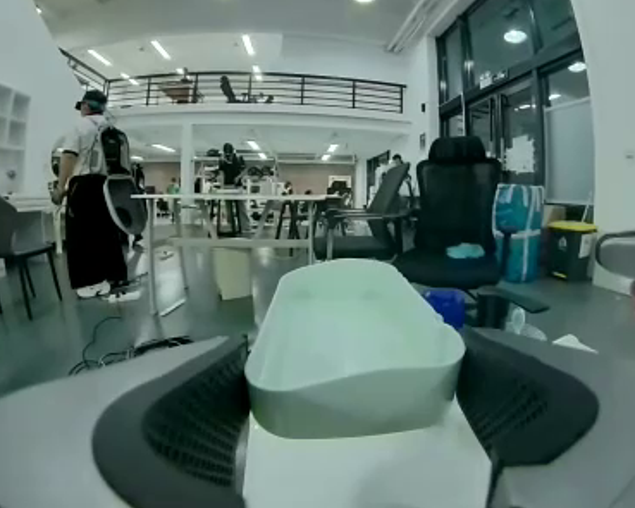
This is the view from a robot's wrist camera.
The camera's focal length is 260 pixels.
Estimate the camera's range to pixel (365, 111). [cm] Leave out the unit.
519.0
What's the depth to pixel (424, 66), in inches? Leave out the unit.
172.2
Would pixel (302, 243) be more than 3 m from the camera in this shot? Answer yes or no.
no
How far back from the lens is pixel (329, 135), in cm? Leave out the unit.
570.5
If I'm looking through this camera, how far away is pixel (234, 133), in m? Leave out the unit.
5.505
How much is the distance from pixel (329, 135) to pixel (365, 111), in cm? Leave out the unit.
103.3
